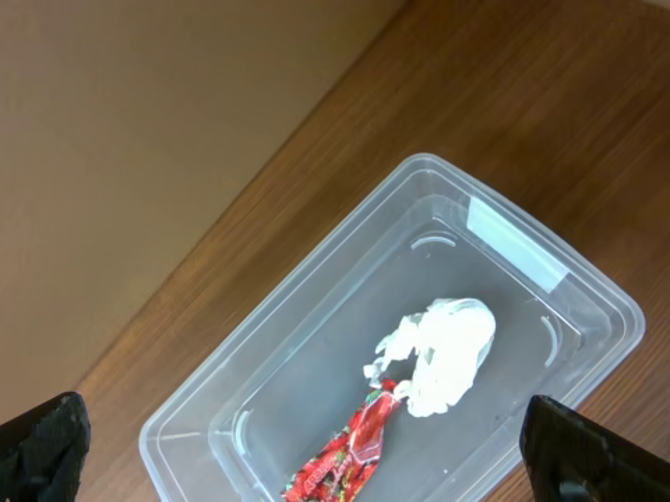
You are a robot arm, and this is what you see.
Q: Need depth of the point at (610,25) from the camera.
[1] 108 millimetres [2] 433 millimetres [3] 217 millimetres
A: 2
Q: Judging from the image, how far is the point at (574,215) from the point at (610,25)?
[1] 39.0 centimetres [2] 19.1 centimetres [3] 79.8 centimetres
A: 2
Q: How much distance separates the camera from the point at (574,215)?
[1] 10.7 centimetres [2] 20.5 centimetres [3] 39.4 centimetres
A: 3
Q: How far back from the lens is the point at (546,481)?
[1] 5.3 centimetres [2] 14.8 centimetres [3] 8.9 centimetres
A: 3
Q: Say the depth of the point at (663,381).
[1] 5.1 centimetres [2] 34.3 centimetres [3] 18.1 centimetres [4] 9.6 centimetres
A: 2
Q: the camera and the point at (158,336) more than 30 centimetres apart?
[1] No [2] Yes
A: 2
